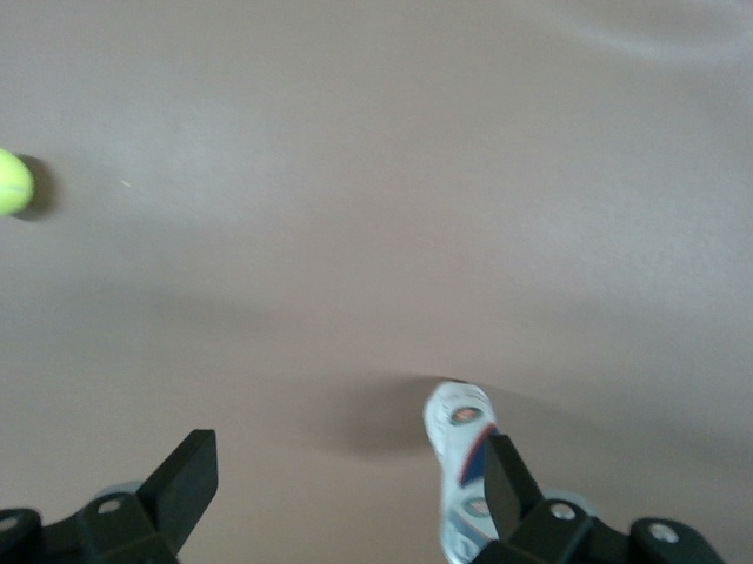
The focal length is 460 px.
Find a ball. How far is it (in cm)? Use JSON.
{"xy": [17, 182], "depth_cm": 44.4}
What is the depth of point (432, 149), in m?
0.461
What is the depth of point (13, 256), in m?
0.490
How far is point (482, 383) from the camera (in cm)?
49.0
